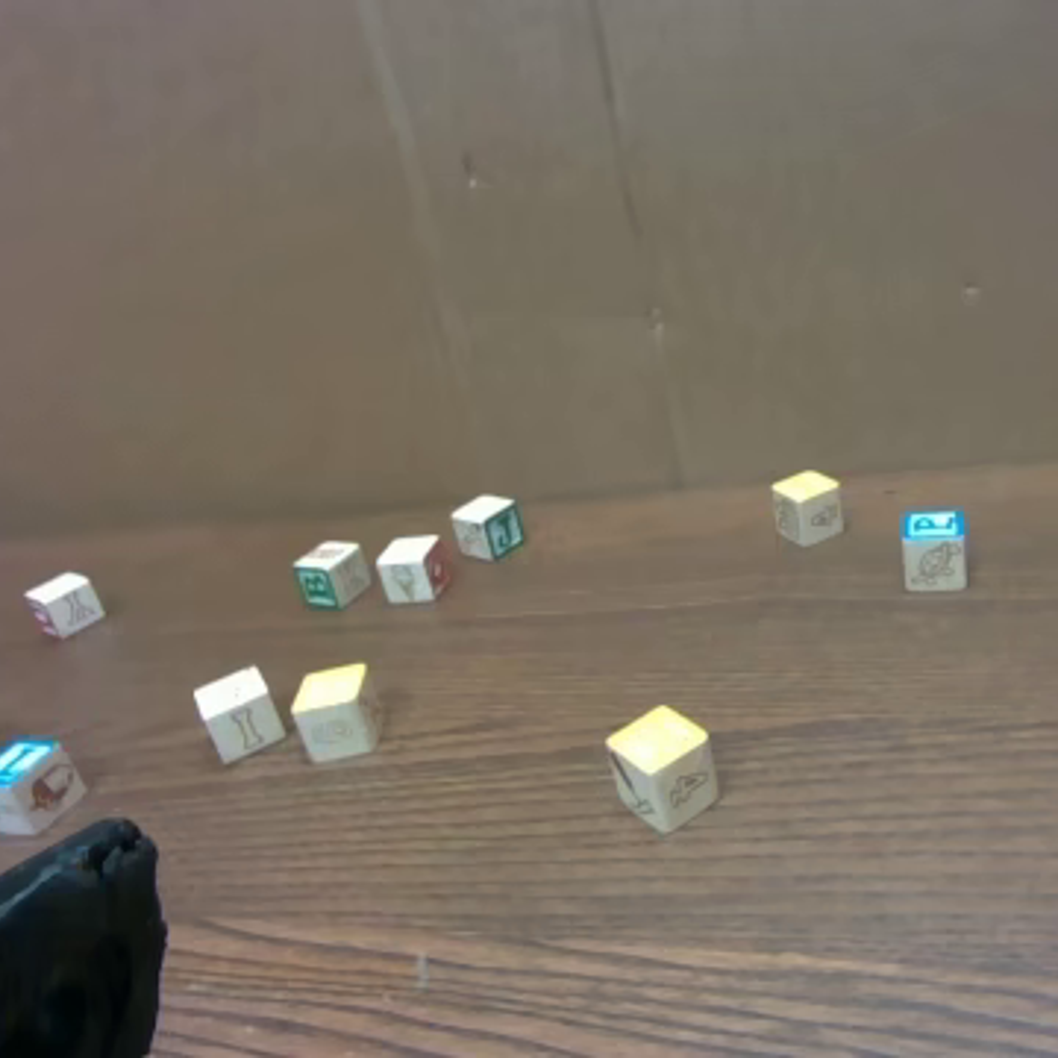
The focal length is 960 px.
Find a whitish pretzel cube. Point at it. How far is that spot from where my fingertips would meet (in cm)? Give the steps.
Where the fingertips would meet: at (653, 875), depth ≈ 9.5 cm
Whitish pretzel cube: at (659, 745), depth ≈ 35.7 cm
Ahead = object depth - fingertip depth = 35.7 - 9.5 = 26.2 cm
Right of the fingertips ≈ 0.2 cm
Down from the fingertips ≈ 4.7 cm
Total distance = sqrt(ahead^2 + right^2 + down^2) = sqrt(26.2^2 + 0.2^2 + 4.7^2) = 26.6 cm
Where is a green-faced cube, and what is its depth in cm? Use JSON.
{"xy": [492, 533], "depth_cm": 59.1}
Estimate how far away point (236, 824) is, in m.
0.41
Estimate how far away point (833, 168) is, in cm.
53.6
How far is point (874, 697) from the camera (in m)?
0.41
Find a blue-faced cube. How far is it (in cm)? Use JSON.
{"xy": [27, 789], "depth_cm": 42.1}
